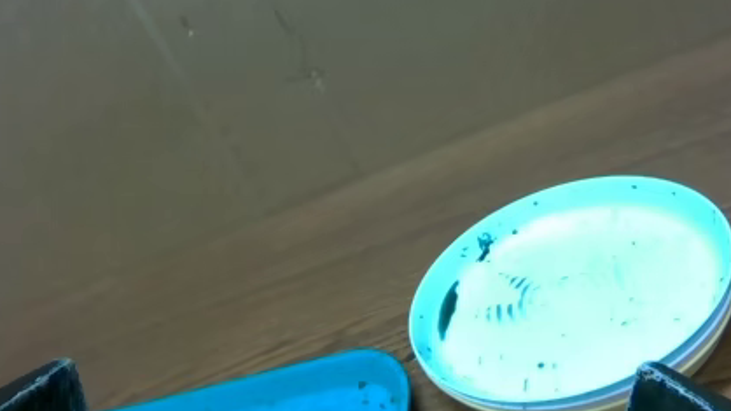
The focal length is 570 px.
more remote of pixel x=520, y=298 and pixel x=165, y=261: pixel x=165, y=261
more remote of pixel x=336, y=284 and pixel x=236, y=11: pixel x=236, y=11
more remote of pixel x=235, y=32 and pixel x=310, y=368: pixel x=235, y=32
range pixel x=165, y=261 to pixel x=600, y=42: 564 mm
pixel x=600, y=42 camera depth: 553 mm
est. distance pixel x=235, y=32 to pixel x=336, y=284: 291 mm
